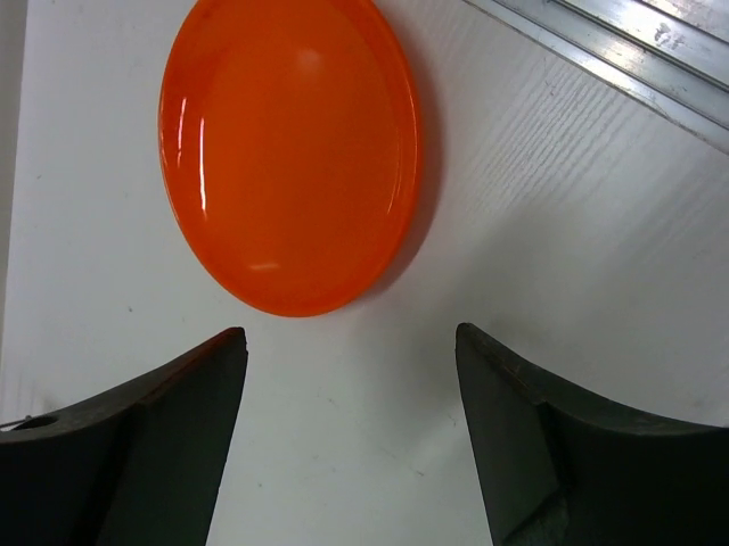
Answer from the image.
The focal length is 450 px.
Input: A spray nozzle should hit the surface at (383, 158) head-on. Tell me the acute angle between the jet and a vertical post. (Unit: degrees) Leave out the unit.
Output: 11
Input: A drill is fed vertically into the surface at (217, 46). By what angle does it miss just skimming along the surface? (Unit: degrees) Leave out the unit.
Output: 73
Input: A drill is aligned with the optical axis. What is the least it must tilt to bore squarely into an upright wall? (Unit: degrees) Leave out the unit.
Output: 56
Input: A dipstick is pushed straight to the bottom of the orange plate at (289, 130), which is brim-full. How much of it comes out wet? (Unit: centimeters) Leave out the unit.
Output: 1.0
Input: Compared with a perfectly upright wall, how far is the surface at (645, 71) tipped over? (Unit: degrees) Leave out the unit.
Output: 83
